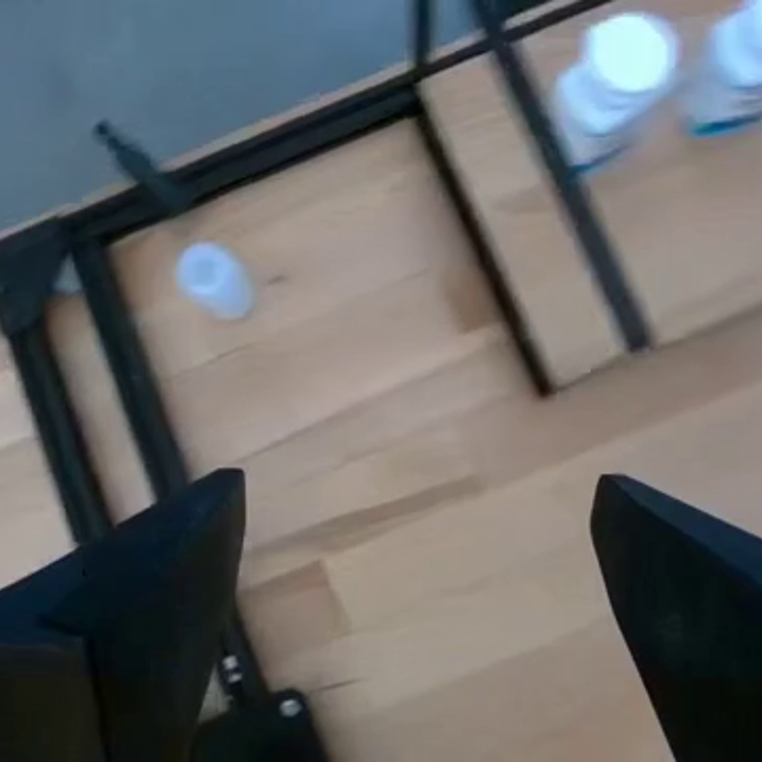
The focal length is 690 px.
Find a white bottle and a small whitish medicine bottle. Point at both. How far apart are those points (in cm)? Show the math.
White bottle: at (210, 274), depth ≈ 39.0 cm
Small whitish medicine bottle: at (610, 87), depth ≈ 30.9 cm
Difference in the image plane ≈ 21.1 cm
Depth difference = 39.0 - 30.9 = 8.1 cm
Straight-line distance = sqrt(difference in the image plane^2 + depth difference^2) = sqrt(21.1^2 + 8.1^2) = 22.6 cm
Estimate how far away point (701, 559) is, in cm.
7.5
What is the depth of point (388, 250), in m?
0.438
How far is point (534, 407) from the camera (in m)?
0.420
